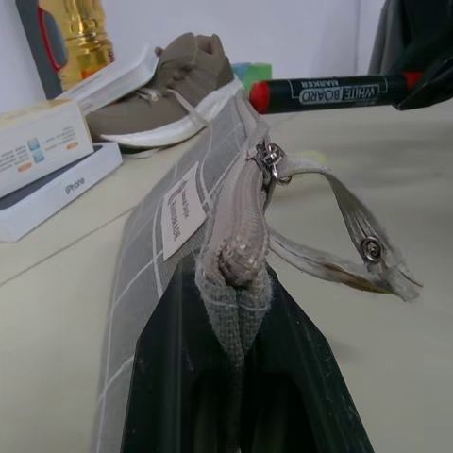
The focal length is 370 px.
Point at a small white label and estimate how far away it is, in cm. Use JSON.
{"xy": [183, 214], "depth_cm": 13.6}
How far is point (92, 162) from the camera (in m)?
0.40
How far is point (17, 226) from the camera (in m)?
0.33
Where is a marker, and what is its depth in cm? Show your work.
Location: (286, 94)
Opposite edges: (334, 77), (336, 107)
Apparent size = sqrt((336 - 334)^2 + (107 - 77)^2) = 30 px
True size ≈ 1.7 cm
Depth = focal length * true size / apparent size = 370 * 1.7 / 30 = 21.0 cm
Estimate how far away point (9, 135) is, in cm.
34.4
